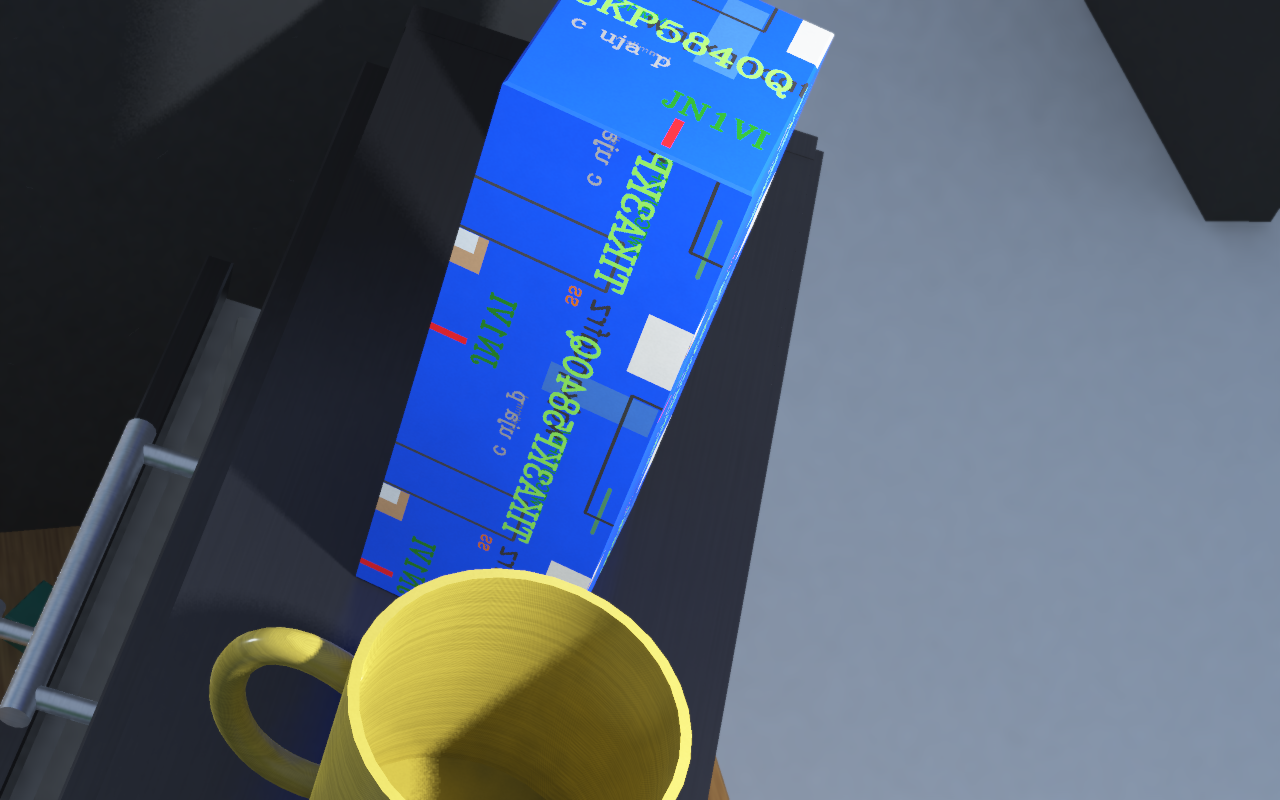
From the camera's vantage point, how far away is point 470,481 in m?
0.683

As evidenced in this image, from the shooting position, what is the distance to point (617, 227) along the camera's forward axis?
0.600m

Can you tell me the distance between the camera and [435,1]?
1.010 metres

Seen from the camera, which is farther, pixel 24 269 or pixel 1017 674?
pixel 1017 674

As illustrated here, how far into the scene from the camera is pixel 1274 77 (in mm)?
2715

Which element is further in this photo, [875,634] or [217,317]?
[875,634]

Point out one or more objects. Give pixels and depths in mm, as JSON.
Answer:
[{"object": "mug", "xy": [475, 699], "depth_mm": 670}]

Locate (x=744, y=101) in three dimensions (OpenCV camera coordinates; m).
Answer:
(0.027, -0.077, 0.601)

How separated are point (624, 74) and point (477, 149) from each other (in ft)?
0.944

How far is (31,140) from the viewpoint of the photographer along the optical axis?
100.0 cm

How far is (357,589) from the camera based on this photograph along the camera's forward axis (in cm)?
72.9

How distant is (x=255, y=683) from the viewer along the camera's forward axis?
0.696m

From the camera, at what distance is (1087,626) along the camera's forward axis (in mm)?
2363

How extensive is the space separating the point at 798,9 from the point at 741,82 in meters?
2.352

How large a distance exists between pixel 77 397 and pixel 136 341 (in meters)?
0.046

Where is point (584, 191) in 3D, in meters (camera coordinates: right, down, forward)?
(-0.014, -0.053, 0.596)

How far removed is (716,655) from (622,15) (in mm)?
232

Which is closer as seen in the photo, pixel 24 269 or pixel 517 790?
pixel 517 790
